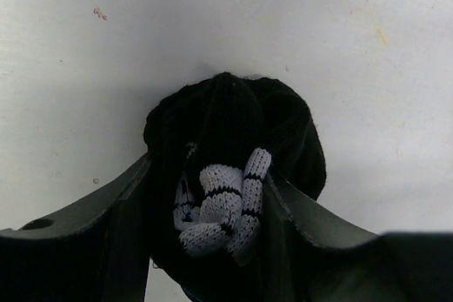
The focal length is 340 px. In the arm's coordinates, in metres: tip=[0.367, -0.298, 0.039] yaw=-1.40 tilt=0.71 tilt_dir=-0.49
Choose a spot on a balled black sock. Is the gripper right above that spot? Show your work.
Balled black sock: at (232, 117)
Going straight down, the gripper lands at: (208, 163)
Offset right in the image ~ 0.002 m
Offset up in the image ~ 0.026 m
Image right, in the arm's axes = (cos(yaw), sin(yaw)) = (cos(-1.40), sin(-1.40)) = (0.170, -0.985)
Image up, in the arm's axes = (-sin(yaw), cos(yaw)) = (0.985, 0.170)
Move = offset right * image right + offset up * image up = 0.002 * (0.170, -0.985) + 0.026 * (0.985, 0.170) = (0.026, 0.002) m
Target = tip + move = (0.367, -0.298) + (0.026, 0.002) = (0.393, -0.296) m
Distance to move = sqrt(0.026**2 + 0.002**2) = 0.026 m
Lined up (within 0.02 m)? 0.026 >= 0.02, so no
